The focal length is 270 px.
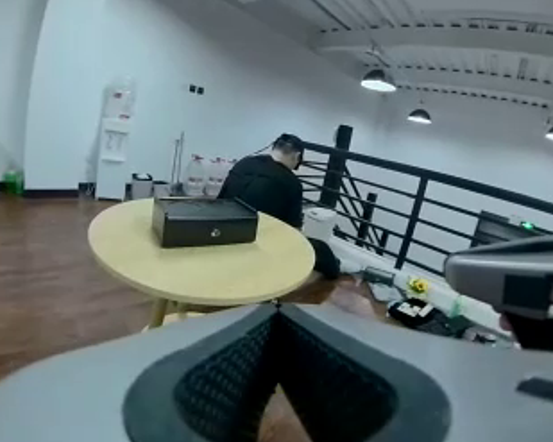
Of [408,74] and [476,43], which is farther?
[408,74]

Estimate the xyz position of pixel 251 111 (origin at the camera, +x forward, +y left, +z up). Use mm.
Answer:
(3780, 376, 1617)

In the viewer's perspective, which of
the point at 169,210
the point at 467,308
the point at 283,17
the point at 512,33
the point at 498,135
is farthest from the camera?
the point at 498,135

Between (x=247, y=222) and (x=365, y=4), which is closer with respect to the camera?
(x=247, y=222)

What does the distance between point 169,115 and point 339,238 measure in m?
2.453

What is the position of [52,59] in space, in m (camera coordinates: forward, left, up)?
(1.779, 2.097, 1.402)

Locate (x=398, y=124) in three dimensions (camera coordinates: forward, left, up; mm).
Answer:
(5753, -2886, 2201)

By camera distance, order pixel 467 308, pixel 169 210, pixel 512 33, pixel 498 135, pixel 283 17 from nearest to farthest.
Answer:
pixel 169 210 < pixel 467 308 < pixel 512 33 < pixel 283 17 < pixel 498 135

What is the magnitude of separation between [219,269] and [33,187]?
2761 millimetres

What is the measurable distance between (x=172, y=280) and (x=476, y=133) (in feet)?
21.195

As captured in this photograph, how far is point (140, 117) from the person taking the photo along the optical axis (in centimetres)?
275.3

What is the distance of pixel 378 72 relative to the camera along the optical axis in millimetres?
3127

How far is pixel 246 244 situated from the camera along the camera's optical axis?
0.721 m

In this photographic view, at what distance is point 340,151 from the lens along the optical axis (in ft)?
8.139

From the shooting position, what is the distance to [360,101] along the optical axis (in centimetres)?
561.6

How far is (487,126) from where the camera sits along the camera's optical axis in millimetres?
4609

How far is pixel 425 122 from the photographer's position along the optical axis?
494.6 centimetres

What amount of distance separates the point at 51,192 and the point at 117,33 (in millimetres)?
1815

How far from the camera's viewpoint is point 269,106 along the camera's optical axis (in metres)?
3.958

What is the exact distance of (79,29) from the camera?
1.814 m

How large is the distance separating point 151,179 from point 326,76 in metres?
3.707

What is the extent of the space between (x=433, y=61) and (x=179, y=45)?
4.417m

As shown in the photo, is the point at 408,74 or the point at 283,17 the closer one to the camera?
the point at 283,17
